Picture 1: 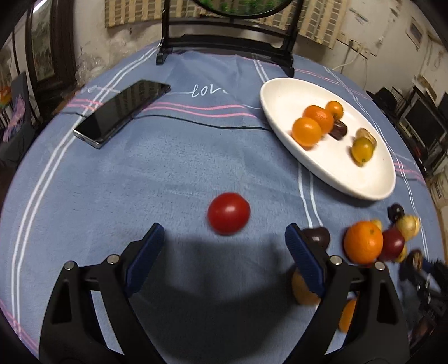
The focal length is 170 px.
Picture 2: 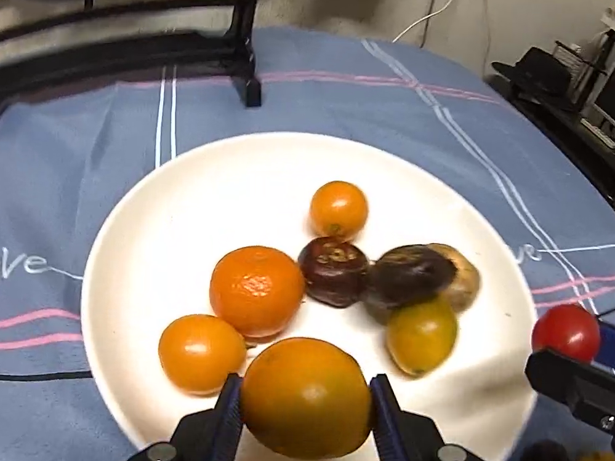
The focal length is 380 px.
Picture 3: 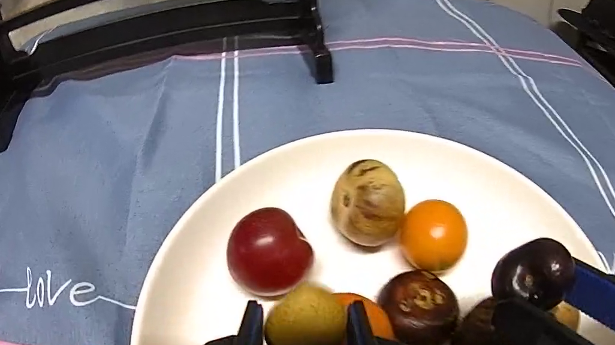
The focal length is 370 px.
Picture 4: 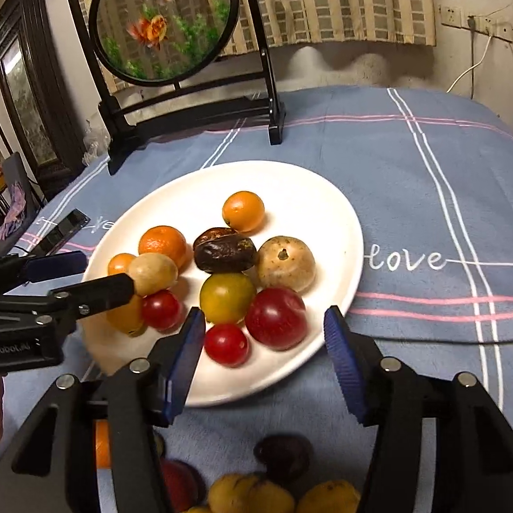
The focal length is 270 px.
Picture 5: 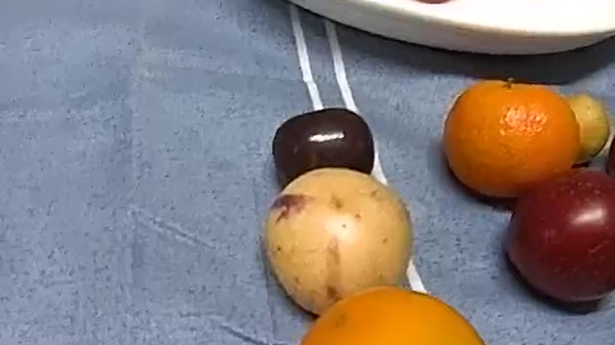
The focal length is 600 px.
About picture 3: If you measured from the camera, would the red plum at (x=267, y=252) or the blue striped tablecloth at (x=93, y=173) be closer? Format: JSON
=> {"result": "red plum"}
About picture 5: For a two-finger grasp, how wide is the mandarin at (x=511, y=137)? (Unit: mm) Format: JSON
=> {"result_mm": 44}
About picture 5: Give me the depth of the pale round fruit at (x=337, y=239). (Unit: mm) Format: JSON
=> {"result_mm": 149}
